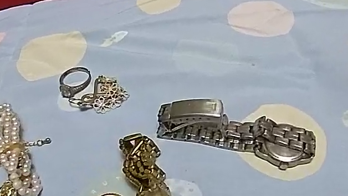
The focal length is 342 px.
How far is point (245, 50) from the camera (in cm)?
20.4
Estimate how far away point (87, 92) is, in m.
0.199
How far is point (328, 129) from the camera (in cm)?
16.0
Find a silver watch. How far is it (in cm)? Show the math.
Location: (238, 132)
Opposite edges: (158, 110), (315, 152)
Apparent size = sqrt((315 - 158)^2 + (152 - 110)^2) = 163 px
Actual size: about 7.9 cm
Depth = focal length * actual size / apparent size = 342 * 7.9 / 163 = 16.6 cm
